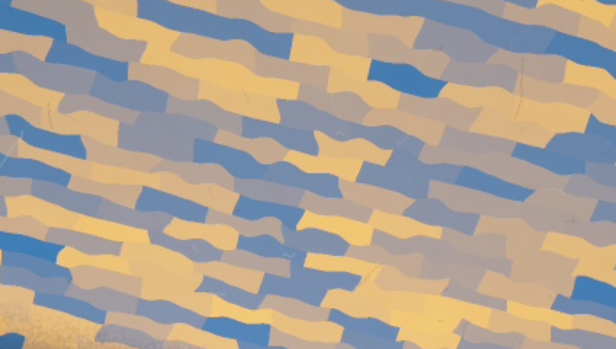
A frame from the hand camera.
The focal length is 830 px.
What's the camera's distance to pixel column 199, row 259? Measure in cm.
36.6
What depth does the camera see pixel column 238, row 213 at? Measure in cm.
35.4
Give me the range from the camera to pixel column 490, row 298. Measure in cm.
36.0
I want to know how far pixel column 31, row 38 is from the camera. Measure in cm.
32.8
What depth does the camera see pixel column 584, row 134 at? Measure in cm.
32.1
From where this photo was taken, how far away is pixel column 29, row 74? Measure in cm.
33.5
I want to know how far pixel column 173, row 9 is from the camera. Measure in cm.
31.7
